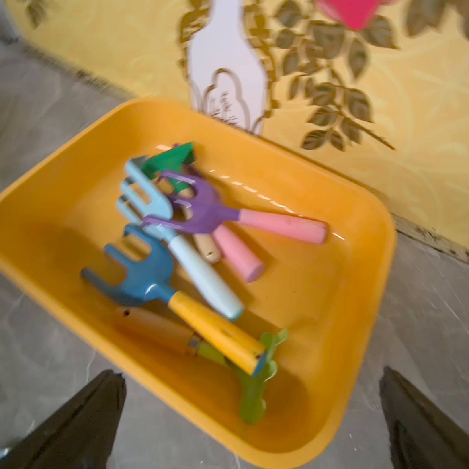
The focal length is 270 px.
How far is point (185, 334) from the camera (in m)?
0.26
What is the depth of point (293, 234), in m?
0.32
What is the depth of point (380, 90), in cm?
30.1
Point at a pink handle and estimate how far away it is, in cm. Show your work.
Location: (234, 249)
Opposite edges: (214, 230), (258, 276)
Size in pixels = √((258 - 214)² + (276 - 230)²) = 64 px
Physical size ≈ 7.1 cm
Depth = focal length · physical size / size in pixels = 270 · 7.1 / 64 = 30.0 cm
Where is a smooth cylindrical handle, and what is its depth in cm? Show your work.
Location: (232, 341)
Opposite edges: (173, 295), (263, 365)
Size in pixels = √((263 - 173)² + (365 - 295)²) = 114 px
Physical size ≈ 10.5 cm
Depth = focal length · physical size / size in pixels = 270 · 10.5 / 114 = 24.9 cm
